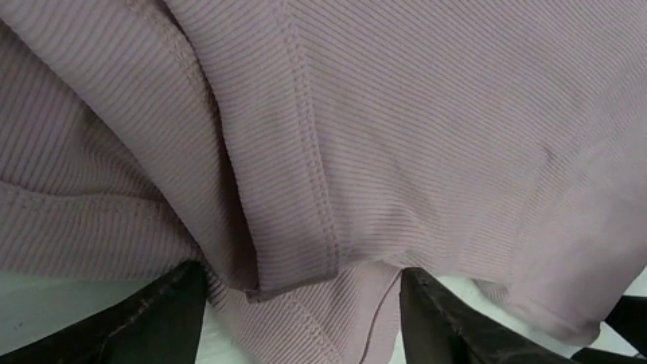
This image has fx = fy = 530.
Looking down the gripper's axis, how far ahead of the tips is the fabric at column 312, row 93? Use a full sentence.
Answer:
The approach depth from the fingertips to the fabric at column 312, row 93 is about 2.4 centimeters.
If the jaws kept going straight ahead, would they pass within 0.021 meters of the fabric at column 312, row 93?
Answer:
Nope
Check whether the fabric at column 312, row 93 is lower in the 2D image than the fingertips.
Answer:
Nope.
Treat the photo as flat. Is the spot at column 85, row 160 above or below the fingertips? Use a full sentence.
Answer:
In the photo, the spot at column 85, row 160 is above the fingertips.
